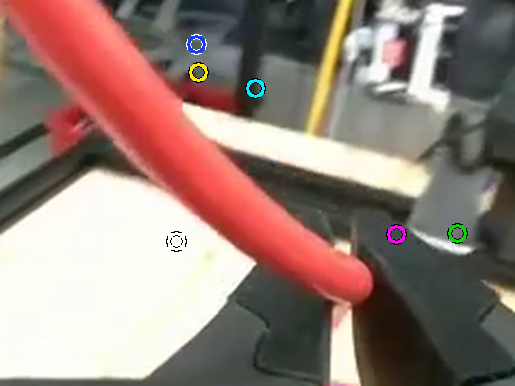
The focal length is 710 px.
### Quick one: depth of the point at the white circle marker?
0.6m

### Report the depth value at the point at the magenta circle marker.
0.1m

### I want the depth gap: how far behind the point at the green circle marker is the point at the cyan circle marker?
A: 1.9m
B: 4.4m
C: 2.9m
A

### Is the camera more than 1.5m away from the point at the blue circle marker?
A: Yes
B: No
A

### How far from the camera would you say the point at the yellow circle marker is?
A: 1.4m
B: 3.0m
B

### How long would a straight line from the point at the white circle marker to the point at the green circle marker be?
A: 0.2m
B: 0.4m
A

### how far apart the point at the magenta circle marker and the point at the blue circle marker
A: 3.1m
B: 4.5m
A

